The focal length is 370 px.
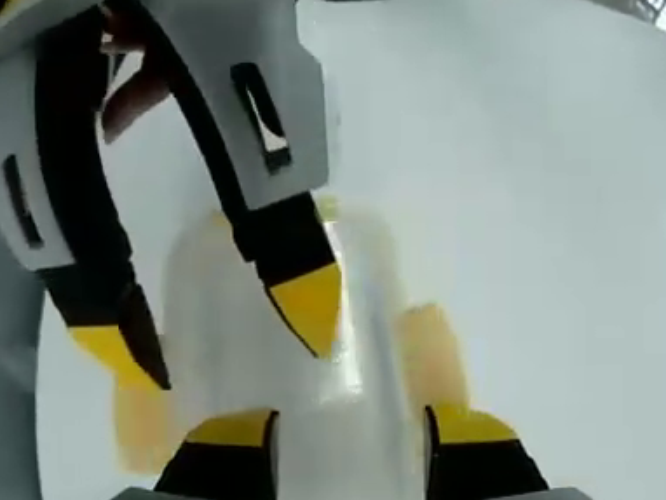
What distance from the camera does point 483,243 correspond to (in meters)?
0.245

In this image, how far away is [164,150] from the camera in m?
0.286

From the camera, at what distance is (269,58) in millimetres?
67

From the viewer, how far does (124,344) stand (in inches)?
4.00

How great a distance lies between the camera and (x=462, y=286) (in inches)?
9.14

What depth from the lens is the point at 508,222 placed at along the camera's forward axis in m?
0.252

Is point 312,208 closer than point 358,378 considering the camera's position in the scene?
Yes

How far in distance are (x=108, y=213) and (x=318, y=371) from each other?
153 millimetres

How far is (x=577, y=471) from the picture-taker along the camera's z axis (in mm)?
172

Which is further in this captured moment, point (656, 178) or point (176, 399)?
point (656, 178)

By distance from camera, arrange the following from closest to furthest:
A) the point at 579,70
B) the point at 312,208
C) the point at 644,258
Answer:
the point at 312,208 → the point at 644,258 → the point at 579,70

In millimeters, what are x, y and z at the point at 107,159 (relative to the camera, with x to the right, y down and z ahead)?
(-208, -80, 286)

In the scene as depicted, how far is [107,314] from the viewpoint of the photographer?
9.6cm

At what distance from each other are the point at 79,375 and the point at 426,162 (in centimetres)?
30.5

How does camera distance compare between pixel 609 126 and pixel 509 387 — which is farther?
pixel 609 126

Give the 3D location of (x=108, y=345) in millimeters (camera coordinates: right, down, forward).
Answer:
(-73, 32, 101)

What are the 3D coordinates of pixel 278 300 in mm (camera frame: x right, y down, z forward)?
(-16, 14, 103)

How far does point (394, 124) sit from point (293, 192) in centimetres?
23.4

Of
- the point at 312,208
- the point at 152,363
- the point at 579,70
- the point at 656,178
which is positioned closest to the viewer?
the point at 312,208

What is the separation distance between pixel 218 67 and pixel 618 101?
18.75 inches

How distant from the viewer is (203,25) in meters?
0.059

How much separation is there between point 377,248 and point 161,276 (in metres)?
0.151

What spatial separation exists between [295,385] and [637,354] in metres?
0.253
